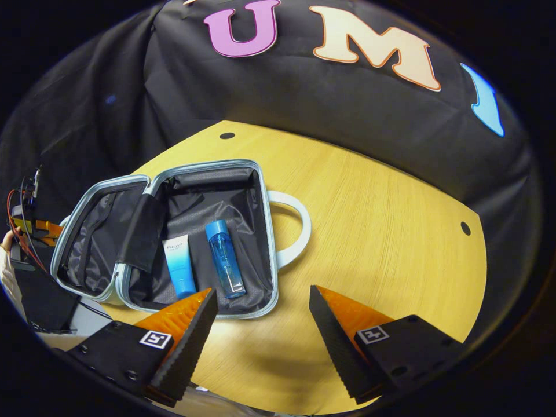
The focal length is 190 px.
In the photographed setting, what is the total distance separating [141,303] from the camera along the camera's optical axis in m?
0.175

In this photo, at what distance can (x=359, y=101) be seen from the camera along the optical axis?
40.4 cm

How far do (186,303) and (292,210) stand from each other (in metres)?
0.297

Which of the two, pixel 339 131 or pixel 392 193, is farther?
pixel 339 131

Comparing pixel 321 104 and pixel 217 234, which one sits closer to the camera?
pixel 217 234

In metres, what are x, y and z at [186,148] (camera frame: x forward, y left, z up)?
(0.543, 0.302, 0.233)

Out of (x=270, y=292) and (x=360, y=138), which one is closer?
(x=270, y=292)

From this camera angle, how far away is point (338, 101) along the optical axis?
0.432m

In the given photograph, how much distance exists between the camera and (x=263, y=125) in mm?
606

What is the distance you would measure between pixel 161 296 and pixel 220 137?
57.1 cm

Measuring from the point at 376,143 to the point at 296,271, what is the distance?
479 mm

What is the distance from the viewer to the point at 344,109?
44.6 cm

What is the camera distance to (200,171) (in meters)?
0.355

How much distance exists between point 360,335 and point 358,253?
0.275 m

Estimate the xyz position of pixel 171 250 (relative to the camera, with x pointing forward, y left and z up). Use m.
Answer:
(0.269, 0.177, -0.079)

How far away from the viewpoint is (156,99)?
24.52 inches

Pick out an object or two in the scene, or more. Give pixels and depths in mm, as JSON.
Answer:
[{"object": "open suitcase", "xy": [262, 231], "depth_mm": 268}, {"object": "tube", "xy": [178, 268], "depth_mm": 245}, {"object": "bottle", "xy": [224, 258], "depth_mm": 254}]

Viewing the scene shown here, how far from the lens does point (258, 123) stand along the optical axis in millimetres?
604
